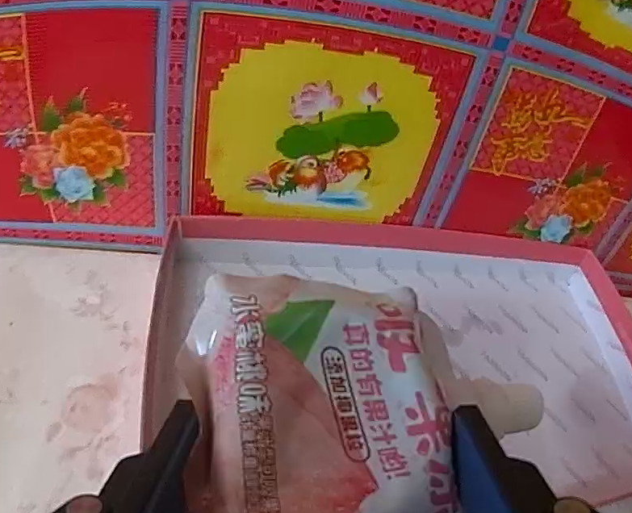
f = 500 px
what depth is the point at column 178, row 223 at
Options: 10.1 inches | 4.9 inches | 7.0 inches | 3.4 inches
10.1 inches
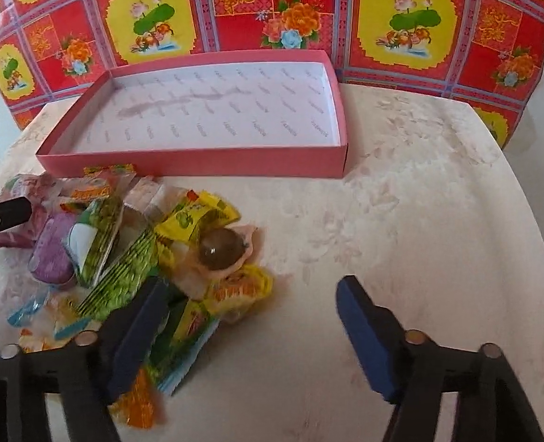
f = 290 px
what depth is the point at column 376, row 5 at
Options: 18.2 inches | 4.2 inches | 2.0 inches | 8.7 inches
8.7 inches
